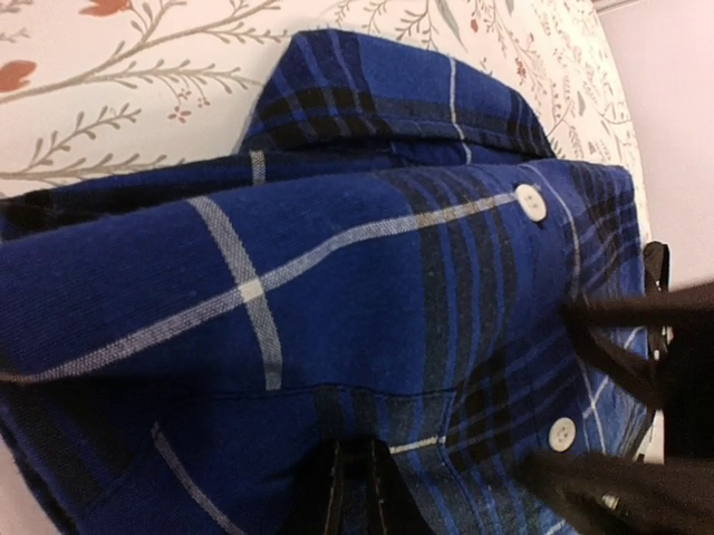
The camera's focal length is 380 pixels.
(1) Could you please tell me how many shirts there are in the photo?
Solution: Just one
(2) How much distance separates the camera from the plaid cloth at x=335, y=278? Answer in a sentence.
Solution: Seen from the camera, the plaid cloth at x=335, y=278 lies at a depth of 69 mm.
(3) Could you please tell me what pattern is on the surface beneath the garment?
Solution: Leafy branches on white
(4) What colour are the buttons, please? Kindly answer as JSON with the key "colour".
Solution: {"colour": "white"}
